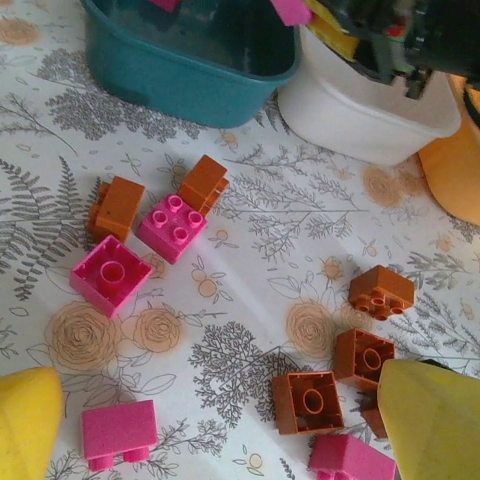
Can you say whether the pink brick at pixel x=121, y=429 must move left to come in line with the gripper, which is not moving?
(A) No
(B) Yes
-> (A) No
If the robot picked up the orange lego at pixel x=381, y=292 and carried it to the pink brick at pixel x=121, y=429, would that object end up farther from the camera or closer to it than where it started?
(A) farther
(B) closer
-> (B) closer
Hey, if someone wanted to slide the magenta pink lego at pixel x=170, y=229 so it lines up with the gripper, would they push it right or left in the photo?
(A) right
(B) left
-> (A) right
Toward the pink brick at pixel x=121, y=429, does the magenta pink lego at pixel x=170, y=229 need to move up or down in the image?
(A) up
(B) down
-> (B) down
